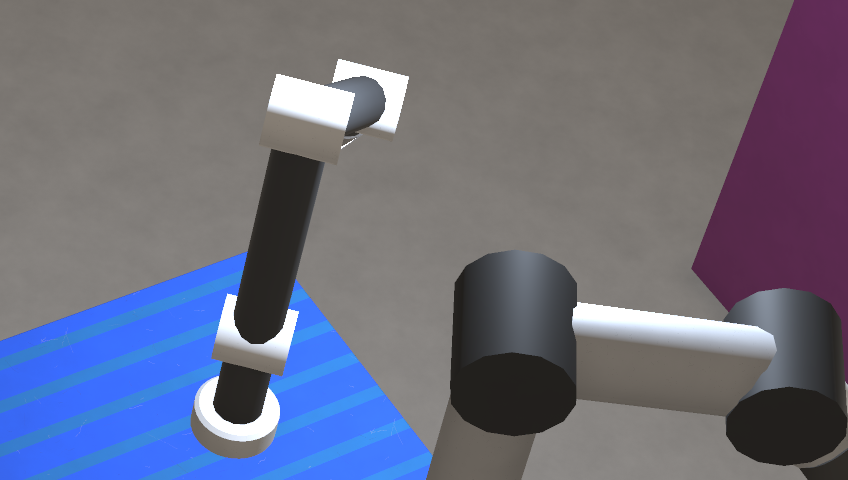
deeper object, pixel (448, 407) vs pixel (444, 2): pixel (444, 2)
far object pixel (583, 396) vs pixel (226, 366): pixel (226, 366)
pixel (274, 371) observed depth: 10.1 ft
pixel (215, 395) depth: 10.3 ft
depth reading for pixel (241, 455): 10.3 ft
